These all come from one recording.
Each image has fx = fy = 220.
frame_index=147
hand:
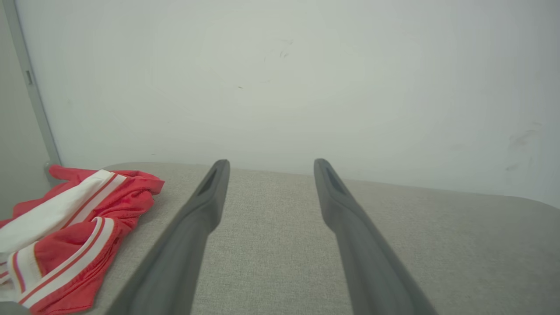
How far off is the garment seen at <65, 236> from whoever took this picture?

About 20.9cm

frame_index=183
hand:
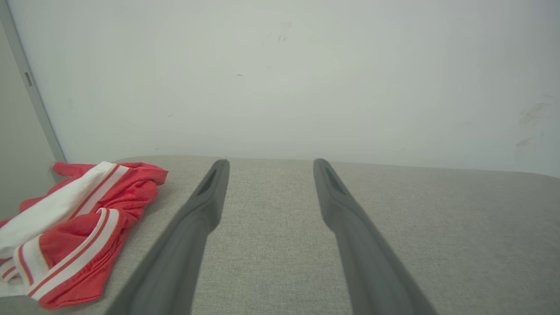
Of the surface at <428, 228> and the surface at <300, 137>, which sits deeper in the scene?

The surface at <300, 137>

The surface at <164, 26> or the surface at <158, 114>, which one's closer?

The surface at <164, 26>

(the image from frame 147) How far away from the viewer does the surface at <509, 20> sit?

About 49.6cm

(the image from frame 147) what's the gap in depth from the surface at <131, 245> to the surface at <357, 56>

About 27.5cm

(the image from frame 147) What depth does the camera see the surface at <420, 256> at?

About 29.4cm

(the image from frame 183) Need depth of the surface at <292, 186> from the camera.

About 37.9cm

